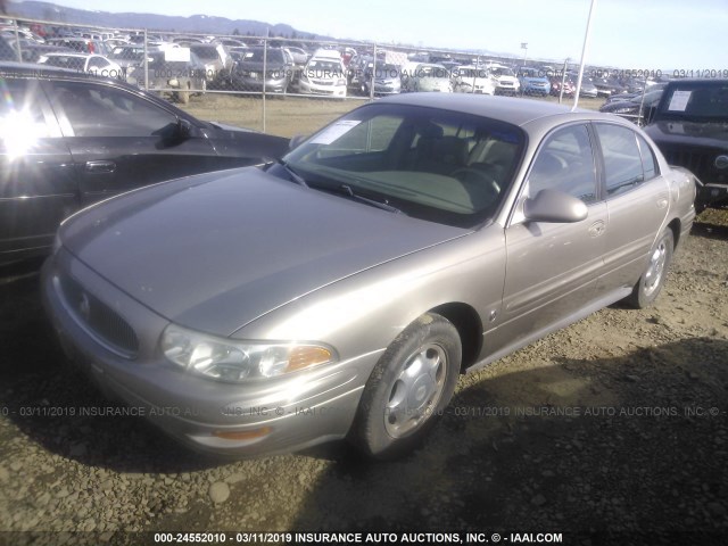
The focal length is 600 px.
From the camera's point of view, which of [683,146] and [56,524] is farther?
[683,146]

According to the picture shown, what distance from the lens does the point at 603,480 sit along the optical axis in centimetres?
279

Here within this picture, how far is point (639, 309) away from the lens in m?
4.86

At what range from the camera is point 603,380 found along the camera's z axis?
12.3ft

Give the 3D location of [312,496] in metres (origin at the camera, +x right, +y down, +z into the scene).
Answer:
(-0.22, 0.96, 2.56)

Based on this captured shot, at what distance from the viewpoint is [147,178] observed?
16.2 feet

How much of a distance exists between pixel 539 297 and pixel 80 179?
11.3 feet

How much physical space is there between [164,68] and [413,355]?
14.4m

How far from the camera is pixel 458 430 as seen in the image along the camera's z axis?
10.1ft

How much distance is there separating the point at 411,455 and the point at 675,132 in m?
7.01

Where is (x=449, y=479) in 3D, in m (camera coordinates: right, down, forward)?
(0.39, 0.94, 2.72)

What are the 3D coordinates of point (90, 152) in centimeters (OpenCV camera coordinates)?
(-209, -92, 455)

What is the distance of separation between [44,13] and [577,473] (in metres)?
8.77

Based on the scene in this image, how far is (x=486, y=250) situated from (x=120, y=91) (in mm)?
3555

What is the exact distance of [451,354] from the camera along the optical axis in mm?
2930

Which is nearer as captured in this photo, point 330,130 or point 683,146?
point 330,130

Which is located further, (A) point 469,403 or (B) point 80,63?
(B) point 80,63

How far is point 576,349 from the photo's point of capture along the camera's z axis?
412 cm

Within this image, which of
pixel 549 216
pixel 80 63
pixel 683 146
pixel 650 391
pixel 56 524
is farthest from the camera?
pixel 80 63

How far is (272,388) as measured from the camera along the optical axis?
87.0 inches

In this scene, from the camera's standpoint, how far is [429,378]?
2855 mm

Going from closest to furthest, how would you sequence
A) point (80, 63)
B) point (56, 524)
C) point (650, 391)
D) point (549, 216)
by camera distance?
point (56, 524)
point (549, 216)
point (650, 391)
point (80, 63)

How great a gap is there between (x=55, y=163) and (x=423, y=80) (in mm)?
14203
